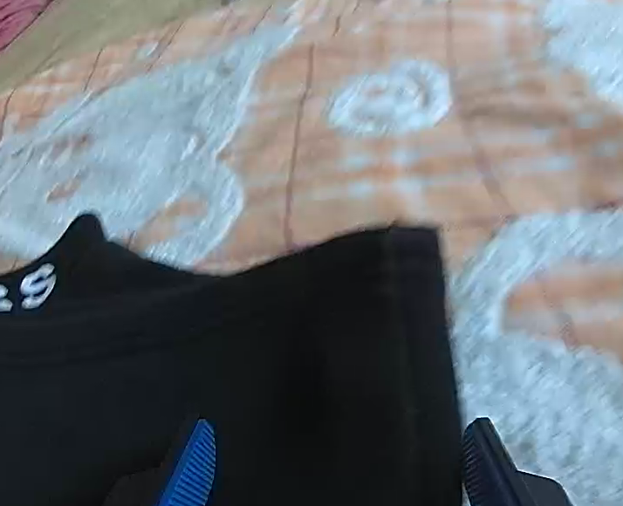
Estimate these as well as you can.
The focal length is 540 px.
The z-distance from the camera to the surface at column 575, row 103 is 213 millimetres.
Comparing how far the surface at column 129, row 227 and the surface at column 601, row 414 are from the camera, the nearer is the surface at column 601, row 414.
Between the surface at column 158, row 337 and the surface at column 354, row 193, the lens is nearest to the surface at column 158, row 337.
